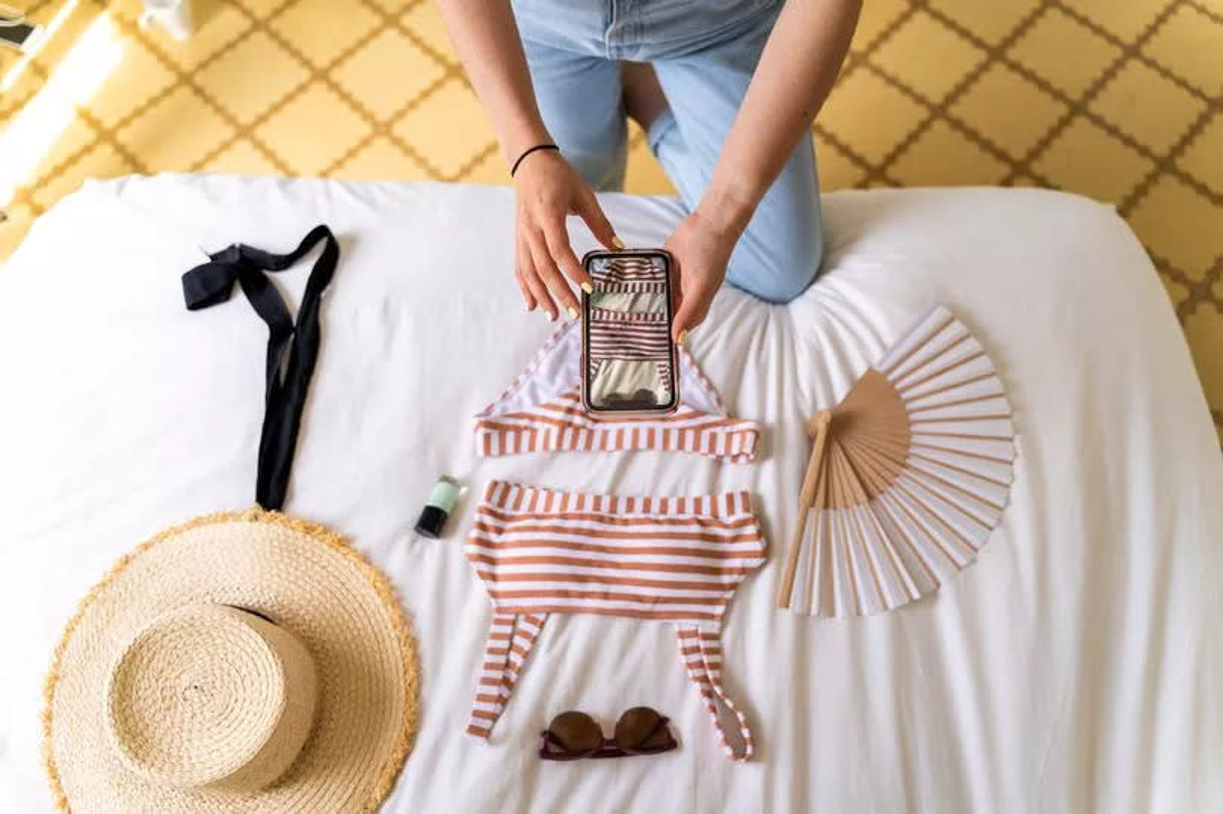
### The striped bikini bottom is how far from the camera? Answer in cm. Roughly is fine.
105 centimetres

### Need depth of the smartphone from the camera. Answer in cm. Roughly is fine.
104 centimetres

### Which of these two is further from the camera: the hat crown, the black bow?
the black bow

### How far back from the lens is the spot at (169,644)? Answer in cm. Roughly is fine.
98 centimetres

